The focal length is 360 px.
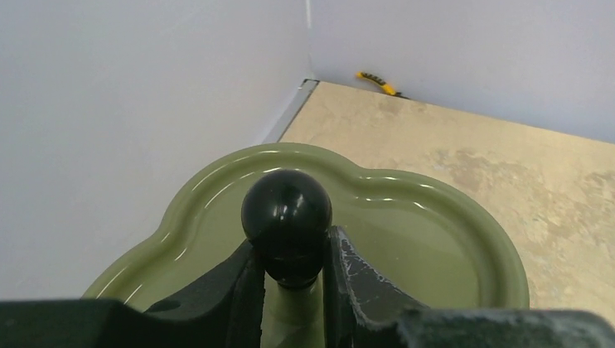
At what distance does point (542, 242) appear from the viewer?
44.8cm

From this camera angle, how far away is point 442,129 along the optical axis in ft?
1.967

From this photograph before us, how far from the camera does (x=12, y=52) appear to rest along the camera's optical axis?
247 millimetres

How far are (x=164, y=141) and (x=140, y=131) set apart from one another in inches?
1.47

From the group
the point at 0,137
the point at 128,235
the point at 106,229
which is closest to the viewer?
the point at 0,137

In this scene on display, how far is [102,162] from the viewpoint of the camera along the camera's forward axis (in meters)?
0.336

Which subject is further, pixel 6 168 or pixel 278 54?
pixel 278 54

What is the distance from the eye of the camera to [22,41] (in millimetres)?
251

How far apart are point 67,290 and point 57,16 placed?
0.235 m

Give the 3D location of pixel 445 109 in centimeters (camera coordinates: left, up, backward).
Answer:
(-25.1, 11.7, -63.7)

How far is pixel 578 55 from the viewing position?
1.733 feet

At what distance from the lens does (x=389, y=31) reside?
2.059ft

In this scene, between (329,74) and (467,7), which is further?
(329,74)

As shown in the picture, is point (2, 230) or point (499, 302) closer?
point (499, 302)

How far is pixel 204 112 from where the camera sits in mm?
458

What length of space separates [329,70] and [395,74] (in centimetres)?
13.9

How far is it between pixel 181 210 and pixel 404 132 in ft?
1.538

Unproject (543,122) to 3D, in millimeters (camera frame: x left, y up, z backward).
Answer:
(-425, 93, -623)

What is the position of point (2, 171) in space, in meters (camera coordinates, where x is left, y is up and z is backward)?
(0.219, 0.002, -0.261)

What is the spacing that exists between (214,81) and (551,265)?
18.97 inches

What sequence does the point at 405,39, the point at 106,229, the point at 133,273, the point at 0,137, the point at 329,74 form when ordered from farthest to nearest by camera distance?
the point at 329,74, the point at 405,39, the point at 106,229, the point at 0,137, the point at 133,273

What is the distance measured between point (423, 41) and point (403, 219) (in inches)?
20.25

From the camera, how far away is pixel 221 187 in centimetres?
22.0
